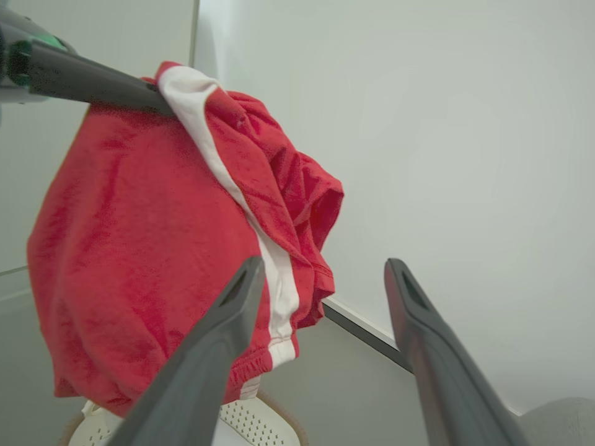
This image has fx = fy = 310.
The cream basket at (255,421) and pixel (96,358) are 44.3 cm apart.
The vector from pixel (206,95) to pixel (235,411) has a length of 53.2 cm.
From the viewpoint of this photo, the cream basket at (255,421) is 49.5 cm away.
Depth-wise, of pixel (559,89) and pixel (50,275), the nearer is pixel (50,275).
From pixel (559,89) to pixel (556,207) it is 20.3 cm.
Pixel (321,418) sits 61.4 cm from the camera.
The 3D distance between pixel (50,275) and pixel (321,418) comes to 62.4 cm.
